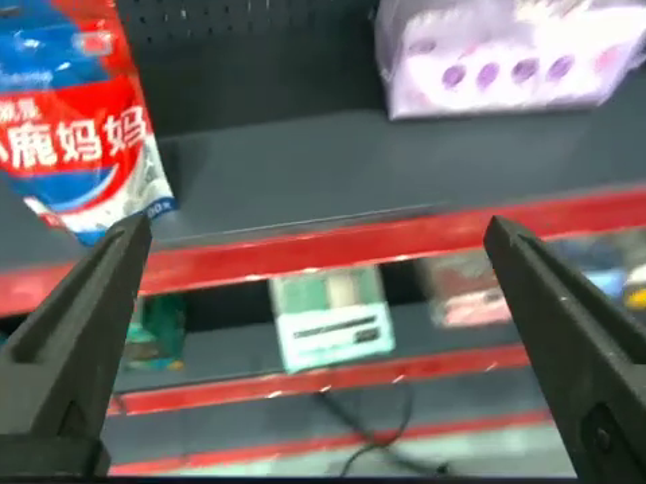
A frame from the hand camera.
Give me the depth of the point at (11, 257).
36.8 cm.
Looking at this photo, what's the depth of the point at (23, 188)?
34.1 cm.
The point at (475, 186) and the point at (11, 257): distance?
40.9 cm.
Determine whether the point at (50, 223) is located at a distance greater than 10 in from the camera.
Yes.
